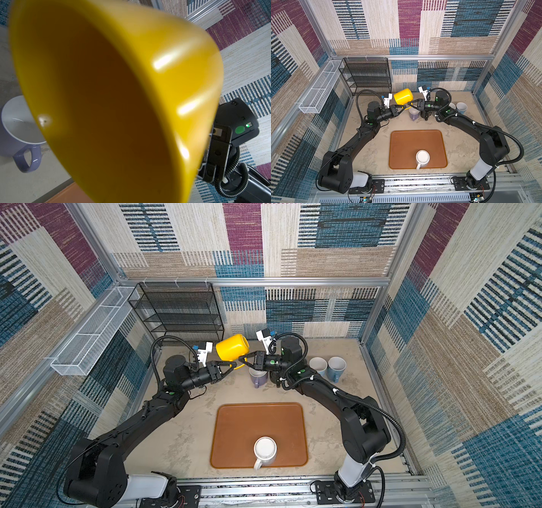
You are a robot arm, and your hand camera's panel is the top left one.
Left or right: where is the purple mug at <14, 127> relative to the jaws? Left.
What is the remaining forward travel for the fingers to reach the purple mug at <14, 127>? 167 millimetres.
